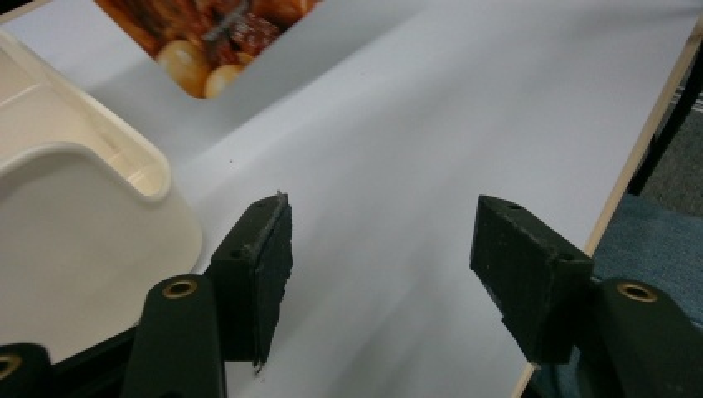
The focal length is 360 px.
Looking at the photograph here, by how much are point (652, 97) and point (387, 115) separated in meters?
0.15

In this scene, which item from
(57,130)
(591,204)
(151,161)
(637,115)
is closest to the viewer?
(151,161)

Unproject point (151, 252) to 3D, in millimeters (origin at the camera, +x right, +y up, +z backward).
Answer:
(-77, -21, -138)

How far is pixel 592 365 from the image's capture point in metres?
0.07

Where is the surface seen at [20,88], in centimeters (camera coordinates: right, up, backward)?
(-21.7, 7.2, -23.4)

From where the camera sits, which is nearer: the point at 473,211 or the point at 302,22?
the point at 473,211

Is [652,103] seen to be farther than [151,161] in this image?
Yes

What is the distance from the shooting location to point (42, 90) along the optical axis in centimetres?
23.5

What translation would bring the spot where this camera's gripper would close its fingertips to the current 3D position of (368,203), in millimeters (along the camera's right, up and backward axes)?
(-1, 6, -71)

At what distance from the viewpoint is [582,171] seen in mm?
182

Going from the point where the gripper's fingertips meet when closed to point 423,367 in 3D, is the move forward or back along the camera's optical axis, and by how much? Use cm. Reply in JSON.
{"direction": "forward", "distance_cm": 2.4}

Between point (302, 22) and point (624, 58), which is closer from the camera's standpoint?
point (624, 58)

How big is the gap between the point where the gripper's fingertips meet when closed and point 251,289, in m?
0.05

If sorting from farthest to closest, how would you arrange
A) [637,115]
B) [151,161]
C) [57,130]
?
[57,130]
[637,115]
[151,161]

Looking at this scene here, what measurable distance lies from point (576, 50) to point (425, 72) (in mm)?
102

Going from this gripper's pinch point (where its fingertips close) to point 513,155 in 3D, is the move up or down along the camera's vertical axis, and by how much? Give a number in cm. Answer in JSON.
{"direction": "up", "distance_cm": 3.1}

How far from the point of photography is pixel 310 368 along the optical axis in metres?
0.14

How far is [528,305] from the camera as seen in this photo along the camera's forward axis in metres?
0.08

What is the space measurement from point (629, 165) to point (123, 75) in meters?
0.34

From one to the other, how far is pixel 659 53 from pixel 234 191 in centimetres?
27.7

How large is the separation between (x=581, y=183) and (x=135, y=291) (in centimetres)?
20.8

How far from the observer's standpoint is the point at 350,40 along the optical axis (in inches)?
10.73

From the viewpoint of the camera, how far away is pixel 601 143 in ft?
0.63

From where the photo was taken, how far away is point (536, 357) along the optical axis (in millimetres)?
76

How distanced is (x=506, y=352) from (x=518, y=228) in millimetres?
78

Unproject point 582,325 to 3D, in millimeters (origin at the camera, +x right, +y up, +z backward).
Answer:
(47, -25, -72)

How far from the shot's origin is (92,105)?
0.17 meters
